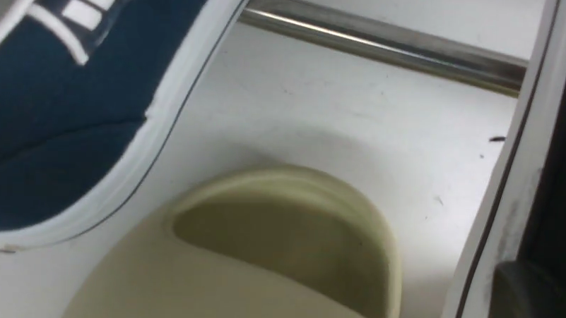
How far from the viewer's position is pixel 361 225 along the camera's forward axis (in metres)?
0.220

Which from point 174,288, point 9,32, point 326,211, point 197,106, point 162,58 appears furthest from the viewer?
point 197,106

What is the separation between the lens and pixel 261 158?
0.817 feet

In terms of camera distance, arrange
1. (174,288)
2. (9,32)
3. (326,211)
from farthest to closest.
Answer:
(326,211)
(174,288)
(9,32)

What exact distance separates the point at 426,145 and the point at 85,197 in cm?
14.2

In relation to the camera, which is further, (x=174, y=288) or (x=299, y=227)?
(x=299, y=227)

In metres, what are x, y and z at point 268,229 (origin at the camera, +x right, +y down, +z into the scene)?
(-0.005, 0.025, 0.225)

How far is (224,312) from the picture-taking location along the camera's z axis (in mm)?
188

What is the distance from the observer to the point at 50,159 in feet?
0.433

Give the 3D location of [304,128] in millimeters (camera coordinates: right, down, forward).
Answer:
(8, -12, 250)

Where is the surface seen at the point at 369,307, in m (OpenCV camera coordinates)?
(0.028, 0.049, 0.211)

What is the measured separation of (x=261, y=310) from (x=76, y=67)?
0.314 feet

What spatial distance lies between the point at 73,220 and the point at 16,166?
2.6cm

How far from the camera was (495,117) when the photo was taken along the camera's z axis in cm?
24.5

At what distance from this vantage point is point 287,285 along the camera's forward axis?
19.4 cm

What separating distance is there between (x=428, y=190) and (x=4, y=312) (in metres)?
0.169

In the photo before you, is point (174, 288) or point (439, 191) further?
point (439, 191)

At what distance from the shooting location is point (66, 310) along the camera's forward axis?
0.224m

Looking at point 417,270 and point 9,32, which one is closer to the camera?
point 9,32

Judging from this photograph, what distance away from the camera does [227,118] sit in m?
0.254

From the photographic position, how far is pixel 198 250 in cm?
20.4

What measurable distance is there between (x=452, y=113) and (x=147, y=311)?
13.5 cm

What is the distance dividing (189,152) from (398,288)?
9.6 cm
